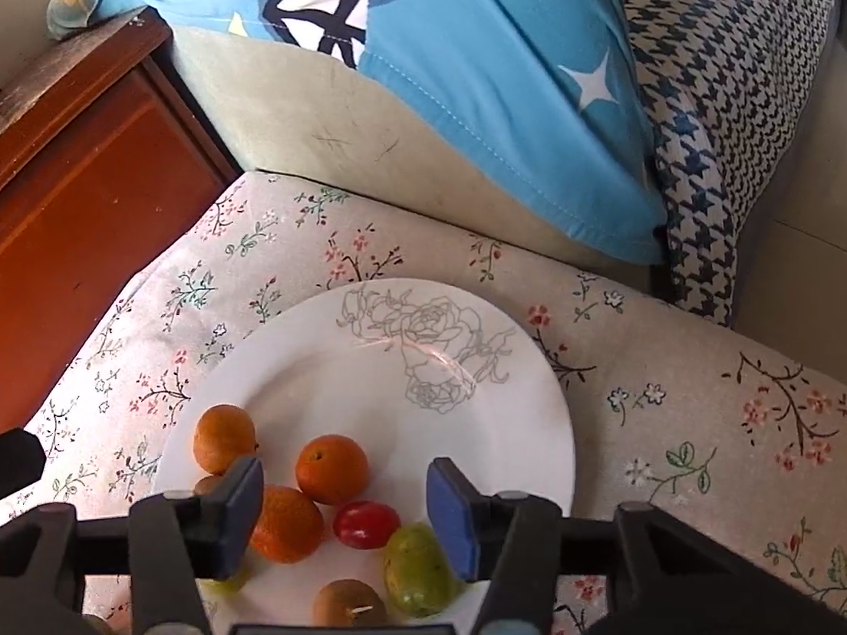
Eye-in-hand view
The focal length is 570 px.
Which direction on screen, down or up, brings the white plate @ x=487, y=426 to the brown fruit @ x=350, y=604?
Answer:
down
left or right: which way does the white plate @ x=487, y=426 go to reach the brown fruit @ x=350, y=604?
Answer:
left
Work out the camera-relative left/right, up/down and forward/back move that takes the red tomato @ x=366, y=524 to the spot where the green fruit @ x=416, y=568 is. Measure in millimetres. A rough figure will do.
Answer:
right by 16 mm, down by 7 mm, back by 28 mm
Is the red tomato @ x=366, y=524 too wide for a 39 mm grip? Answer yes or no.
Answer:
no
